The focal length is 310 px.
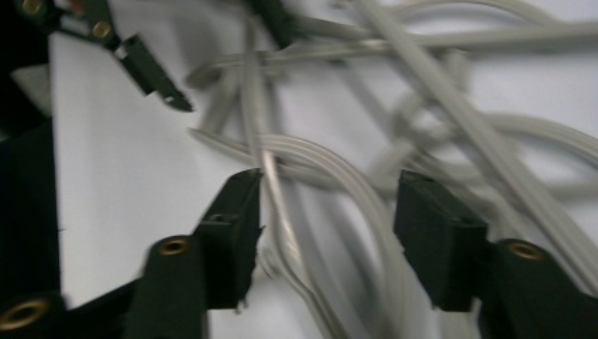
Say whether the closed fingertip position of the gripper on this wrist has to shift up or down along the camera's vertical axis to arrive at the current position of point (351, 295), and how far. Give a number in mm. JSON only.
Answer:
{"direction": "down", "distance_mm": 51}

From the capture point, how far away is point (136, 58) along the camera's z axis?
0.132 m

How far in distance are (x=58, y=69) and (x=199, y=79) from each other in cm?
13.7

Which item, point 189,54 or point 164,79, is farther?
point 189,54

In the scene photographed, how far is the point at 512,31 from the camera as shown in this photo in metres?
0.176

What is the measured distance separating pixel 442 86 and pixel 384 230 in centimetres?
9.3

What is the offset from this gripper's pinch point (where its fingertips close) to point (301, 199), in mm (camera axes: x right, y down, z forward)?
(-7, 10, 51)

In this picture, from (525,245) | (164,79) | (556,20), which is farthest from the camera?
(556,20)

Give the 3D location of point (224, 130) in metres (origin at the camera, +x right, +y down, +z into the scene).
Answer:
(-0.046, -0.024, 0.192)

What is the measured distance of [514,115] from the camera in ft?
0.540

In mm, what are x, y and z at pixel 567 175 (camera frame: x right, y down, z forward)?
(132, 3, 149)

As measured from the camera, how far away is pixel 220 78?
20.2 centimetres

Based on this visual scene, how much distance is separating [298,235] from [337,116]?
2.95 inches

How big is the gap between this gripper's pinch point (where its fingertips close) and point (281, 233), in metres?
0.054

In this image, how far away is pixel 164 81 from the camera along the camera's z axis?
0.137 metres

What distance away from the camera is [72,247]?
17.1 centimetres

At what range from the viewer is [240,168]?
17.8cm

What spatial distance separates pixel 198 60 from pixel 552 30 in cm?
22.3

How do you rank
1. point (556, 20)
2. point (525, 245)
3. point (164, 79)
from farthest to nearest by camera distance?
point (556, 20), point (164, 79), point (525, 245)

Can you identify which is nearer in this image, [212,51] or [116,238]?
[116,238]

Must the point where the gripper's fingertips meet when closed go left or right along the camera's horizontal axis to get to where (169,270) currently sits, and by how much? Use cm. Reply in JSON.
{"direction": "left", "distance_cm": 3.3}

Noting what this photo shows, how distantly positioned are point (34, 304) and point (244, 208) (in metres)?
0.043

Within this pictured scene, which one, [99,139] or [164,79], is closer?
[164,79]

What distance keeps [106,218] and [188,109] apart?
8.5cm

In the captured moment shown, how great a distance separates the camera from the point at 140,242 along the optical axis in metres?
0.166

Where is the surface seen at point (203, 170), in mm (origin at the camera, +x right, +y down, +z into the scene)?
(-56, 1, 181)

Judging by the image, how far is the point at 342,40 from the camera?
0.207m
